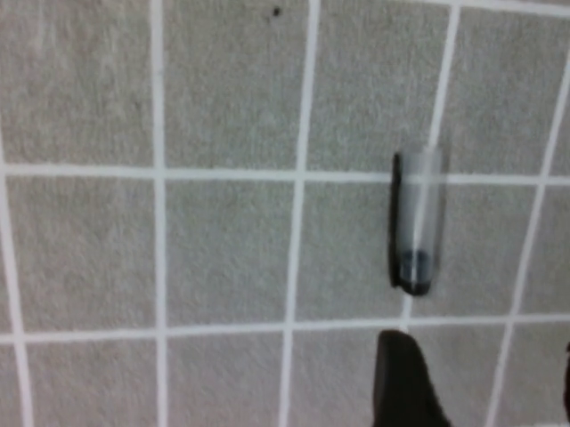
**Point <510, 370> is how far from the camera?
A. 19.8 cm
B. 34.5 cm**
A

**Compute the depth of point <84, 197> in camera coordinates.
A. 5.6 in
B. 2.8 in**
A

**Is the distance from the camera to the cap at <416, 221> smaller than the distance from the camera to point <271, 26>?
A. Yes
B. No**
B

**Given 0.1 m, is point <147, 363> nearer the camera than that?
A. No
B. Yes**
A

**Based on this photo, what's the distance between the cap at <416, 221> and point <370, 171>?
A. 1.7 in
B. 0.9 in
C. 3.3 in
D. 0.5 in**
B

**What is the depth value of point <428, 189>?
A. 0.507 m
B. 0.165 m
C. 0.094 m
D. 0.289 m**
B

